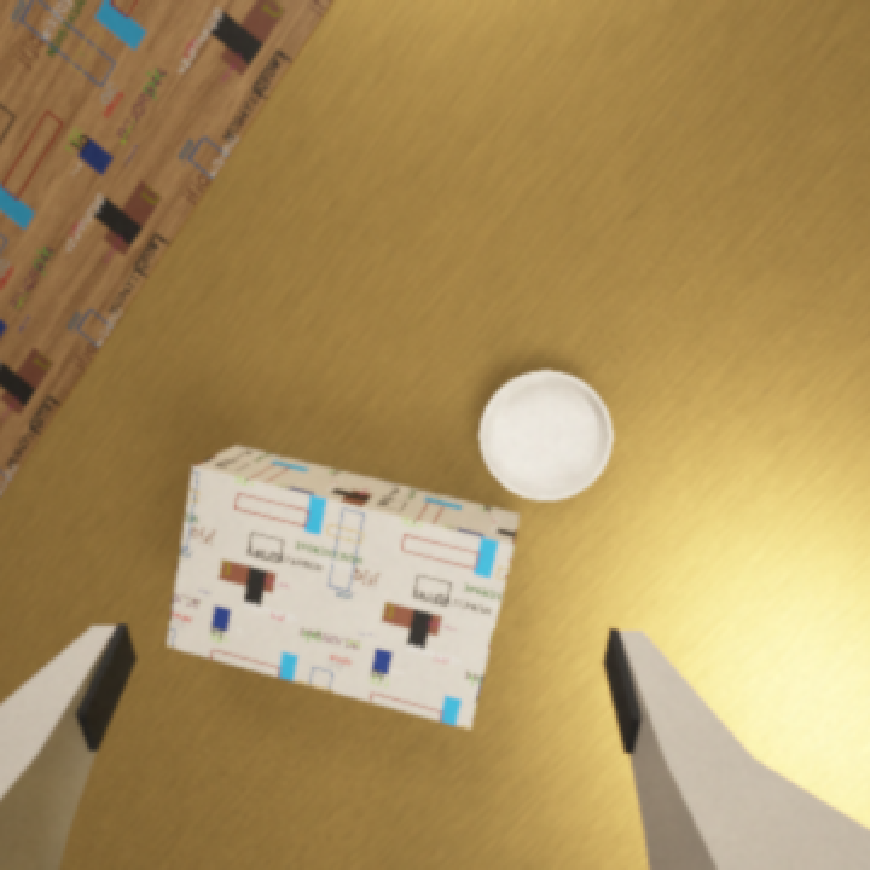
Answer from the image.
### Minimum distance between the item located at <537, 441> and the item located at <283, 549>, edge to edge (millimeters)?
11

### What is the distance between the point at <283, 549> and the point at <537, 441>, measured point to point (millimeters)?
129

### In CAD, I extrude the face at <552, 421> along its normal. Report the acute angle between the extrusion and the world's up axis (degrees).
0

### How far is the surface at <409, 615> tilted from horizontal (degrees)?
0

